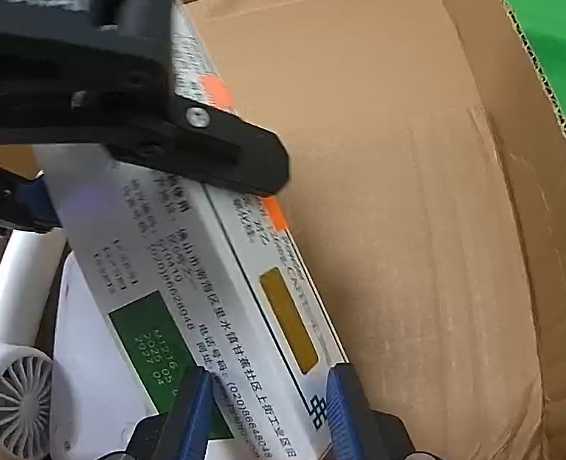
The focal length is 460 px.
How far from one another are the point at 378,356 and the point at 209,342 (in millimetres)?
65

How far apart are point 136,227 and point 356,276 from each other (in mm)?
88

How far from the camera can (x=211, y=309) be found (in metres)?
0.121

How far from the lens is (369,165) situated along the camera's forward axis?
20.0cm

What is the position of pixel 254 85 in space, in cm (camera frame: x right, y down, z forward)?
(-1.6, -8.1, 24.4)

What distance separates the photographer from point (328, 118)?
220mm

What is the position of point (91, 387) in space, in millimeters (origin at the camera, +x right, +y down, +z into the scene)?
(-81, 66, 171)

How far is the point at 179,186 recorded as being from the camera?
11.9cm

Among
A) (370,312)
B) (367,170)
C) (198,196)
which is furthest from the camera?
(367,170)

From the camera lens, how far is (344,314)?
0.167m

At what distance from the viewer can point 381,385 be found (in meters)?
0.149

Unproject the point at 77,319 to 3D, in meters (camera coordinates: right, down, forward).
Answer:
(-0.095, 0.041, 0.193)

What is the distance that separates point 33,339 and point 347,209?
168 millimetres

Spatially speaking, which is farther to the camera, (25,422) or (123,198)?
(25,422)

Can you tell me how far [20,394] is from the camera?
170 millimetres

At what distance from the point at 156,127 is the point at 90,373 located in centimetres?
12.6

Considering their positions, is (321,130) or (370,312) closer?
(370,312)

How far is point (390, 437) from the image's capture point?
8.9cm

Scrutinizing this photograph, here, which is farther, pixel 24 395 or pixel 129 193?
pixel 24 395

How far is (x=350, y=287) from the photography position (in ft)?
0.565

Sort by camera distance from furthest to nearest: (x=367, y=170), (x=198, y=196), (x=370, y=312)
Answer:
(x=367, y=170) > (x=370, y=312) > (x=198, y=196)

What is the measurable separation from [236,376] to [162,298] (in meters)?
0.031

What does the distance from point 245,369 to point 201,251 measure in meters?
0.034
